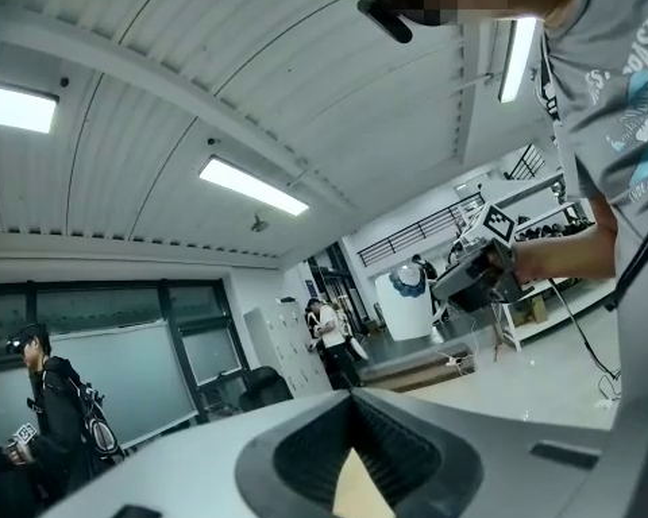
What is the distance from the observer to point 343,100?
156.9cm

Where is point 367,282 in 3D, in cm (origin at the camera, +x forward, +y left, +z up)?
(474.9, -104.4, -55.7)

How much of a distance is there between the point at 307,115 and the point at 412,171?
196.4cm

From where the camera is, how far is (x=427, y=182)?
9.626 feet

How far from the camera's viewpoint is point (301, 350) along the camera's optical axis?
297.5cm

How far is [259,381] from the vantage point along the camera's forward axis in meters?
1.389

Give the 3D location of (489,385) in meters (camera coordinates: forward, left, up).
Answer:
(1.469, -1.733, -1.303)

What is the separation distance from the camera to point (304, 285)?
177.67 inches

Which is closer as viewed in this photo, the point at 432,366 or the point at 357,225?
the point at 432,366

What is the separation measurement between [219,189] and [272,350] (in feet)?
6.729

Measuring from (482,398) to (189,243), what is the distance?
152.13 inches

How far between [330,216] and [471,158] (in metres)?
2.447

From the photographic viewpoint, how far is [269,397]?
136.4 centimetres

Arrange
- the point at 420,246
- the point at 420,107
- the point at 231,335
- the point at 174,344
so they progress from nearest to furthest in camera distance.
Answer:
1. the point at 420,107
2. the point at 174,344
3. the point at 231,335
4. the point at 420,246

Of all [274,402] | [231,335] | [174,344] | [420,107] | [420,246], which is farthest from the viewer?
[420,246]

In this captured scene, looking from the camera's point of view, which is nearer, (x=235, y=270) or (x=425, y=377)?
(x=425, y=377)

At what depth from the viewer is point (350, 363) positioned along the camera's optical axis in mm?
2678

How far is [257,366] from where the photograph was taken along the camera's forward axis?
2.672 metres

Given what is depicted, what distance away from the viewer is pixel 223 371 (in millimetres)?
2533

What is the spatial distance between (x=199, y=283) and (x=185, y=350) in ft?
3.538

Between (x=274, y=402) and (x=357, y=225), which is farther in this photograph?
(x=357, y=225)

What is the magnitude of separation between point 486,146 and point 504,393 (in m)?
3.370

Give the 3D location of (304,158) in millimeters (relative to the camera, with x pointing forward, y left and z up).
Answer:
(2064, 216, 1048)
